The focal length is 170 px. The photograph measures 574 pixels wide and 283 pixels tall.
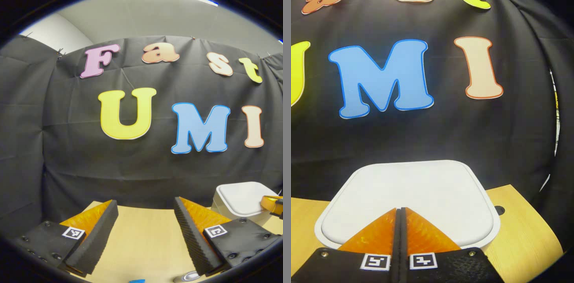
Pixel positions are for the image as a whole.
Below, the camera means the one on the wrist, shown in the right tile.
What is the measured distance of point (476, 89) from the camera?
570 millimetres

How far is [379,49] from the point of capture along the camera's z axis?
440 mm

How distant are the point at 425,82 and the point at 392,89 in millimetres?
117

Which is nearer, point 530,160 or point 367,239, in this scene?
point 367,239

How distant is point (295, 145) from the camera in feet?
1.511

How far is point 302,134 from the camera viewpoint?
455 millimetres

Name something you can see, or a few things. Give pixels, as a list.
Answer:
- shut bin lid (410, 194)

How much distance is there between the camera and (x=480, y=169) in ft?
2.210

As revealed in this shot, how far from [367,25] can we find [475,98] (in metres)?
0.508

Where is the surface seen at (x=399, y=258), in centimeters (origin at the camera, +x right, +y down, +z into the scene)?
(-1.5, 7.7, 6.8)

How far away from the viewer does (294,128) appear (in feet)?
1.437

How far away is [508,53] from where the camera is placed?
0.547 meters

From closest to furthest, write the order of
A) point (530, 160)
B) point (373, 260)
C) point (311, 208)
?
point (373, 260) → point (311, 208) → point (530, 160)

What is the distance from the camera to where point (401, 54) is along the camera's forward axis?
46.4 cm

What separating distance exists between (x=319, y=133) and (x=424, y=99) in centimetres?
40.7

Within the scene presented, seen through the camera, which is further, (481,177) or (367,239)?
(481,177)

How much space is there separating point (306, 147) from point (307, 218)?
31.8 cm

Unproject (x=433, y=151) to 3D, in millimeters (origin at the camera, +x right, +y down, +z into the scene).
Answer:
(4, 42, 606)
